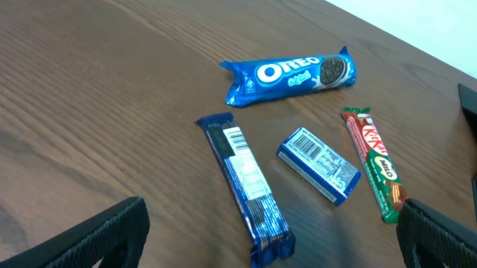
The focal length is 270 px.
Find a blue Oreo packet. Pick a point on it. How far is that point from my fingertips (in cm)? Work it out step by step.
Where the fingertips would meet: pixel (268, 213), depth ≈ 9.5 cm
Blue Oreo packet: pixel (275, 78), depth ≈ 29.8 cm
Ahead = object depth - fingertip depth = 29.8 - 9.5 = 20.3 cm
Right of the fingertips ≈ 0.5 cm
Down from the fingertips ≈ -7.5 cm
Total distance = sqrt(ahead^2 + right^2 + down^2) = sqrt(20.3^2 + 0.5^2 + (-7.5)^2) = 21.6 cm
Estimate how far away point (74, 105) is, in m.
0.246
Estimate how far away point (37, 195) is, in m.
0.193
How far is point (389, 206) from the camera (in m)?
0.259
